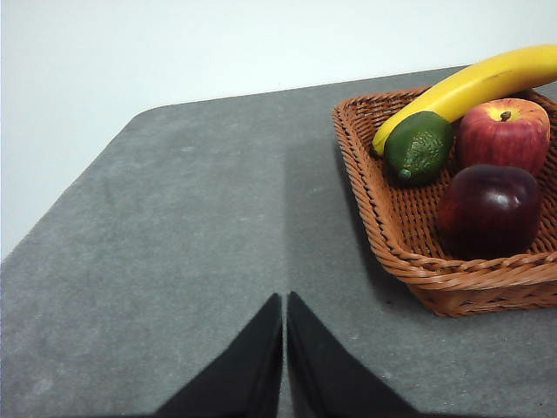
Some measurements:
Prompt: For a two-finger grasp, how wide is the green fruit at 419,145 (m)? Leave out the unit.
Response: 0.052

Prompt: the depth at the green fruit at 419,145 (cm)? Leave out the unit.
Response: 33.5

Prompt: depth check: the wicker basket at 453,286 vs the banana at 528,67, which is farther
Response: banana

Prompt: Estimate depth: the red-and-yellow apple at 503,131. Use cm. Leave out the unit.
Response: 30.1

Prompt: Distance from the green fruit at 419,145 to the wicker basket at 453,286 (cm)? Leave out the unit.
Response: 16.5

